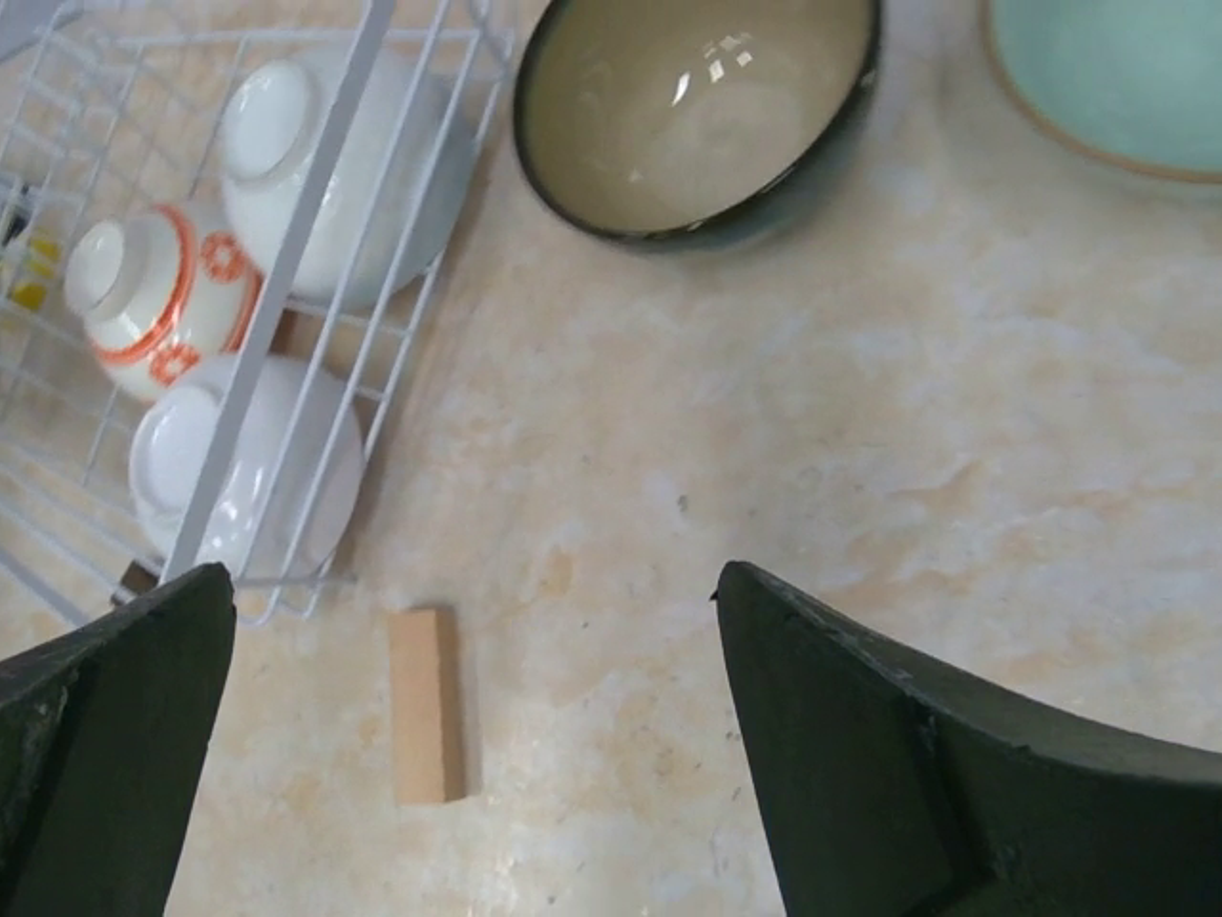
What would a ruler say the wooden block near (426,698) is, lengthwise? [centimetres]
7.5cm

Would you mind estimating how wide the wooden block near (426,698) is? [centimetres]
2.8cm

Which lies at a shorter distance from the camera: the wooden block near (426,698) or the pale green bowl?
The pale green bowl

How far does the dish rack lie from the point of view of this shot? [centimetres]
59.7cm

